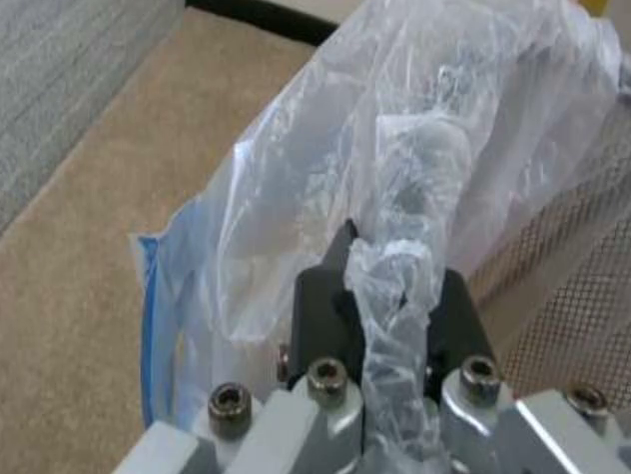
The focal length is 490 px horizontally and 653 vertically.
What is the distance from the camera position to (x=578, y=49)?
0.490 feet

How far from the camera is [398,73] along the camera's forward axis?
12.8cm

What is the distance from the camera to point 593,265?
20.1cm

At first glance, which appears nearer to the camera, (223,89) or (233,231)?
(233,231)

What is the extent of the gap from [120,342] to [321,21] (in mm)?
733

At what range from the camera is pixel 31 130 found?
71.2cm

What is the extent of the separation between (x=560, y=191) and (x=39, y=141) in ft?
2.338

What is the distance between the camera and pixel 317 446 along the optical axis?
3.13 inches

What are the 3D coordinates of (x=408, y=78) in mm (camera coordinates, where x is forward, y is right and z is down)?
(127, 24, -31)

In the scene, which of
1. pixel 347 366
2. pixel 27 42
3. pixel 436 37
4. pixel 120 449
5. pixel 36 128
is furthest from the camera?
pixel 27 42

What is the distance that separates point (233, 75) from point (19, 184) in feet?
1.362

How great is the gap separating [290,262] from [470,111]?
0.055 meters

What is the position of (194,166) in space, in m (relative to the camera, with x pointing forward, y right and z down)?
(0.731, -0.179, -0.078)

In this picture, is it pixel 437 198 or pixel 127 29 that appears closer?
pixel 437 198

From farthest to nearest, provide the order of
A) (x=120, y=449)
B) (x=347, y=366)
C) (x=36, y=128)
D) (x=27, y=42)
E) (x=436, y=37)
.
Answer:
(x=27, y=42)
(x=36, y=128)
(x=120, y=449)
(x=436, y=37)
(x=347, y=366)

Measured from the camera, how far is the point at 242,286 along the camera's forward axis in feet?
0.440

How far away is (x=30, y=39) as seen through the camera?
2.866 ft

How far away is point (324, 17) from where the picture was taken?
3.505ft

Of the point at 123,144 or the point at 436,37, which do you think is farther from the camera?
the point at 123,144

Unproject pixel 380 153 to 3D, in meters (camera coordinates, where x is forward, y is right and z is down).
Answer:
(0.116, 0.016, -0.015)

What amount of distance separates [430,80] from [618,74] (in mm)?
82

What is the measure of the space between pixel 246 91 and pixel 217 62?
9.2 centimetres

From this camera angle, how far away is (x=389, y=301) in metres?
0.103
